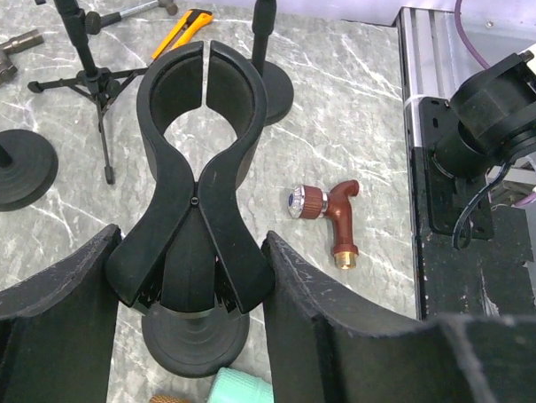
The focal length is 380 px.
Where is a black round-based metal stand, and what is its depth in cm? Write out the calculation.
Pixel: (196, 345)
Endpoints: (144, 339), (244, 344)
Span in the image = sqrt((244 - 144)**2 + (344 - 339)**2) = 100 px
True span ~ 9.9 cm
Distance from the camera = focal length * true span / span in the image = 380 * 9.9 / 100 = 37.6 cm
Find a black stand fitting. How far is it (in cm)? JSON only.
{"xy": [11, 162], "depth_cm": 45.3}
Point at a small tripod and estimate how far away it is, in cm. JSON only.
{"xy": [97, 79], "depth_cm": 44.7}
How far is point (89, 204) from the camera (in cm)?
45.2
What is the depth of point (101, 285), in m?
0.109
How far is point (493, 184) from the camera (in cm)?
40.2
